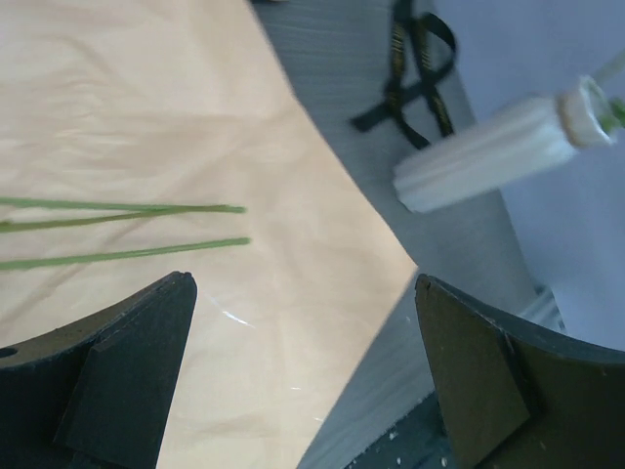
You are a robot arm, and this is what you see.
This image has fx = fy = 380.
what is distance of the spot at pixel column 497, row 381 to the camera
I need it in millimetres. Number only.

86

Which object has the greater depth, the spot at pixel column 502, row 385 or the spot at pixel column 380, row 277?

spot at pixel column 380, row 277

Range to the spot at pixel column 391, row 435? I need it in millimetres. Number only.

436

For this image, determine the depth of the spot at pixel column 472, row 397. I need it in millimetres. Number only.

100

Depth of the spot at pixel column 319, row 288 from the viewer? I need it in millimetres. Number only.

421

